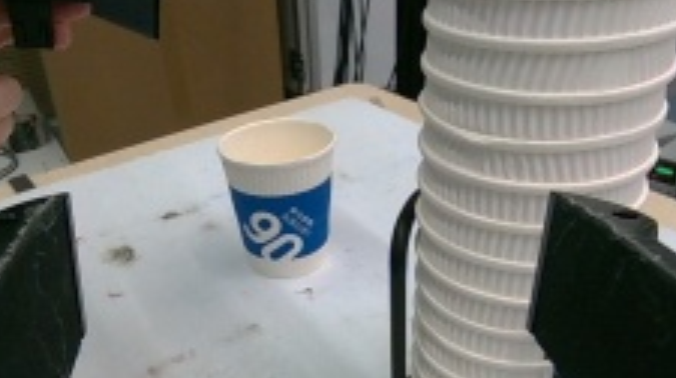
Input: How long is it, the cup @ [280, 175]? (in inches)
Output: Estimated 4.3 inches.
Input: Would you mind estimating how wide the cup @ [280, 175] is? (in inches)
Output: About 2.5 inches, judging by the image.
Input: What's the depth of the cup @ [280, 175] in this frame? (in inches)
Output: Approximately 16.1 inches.
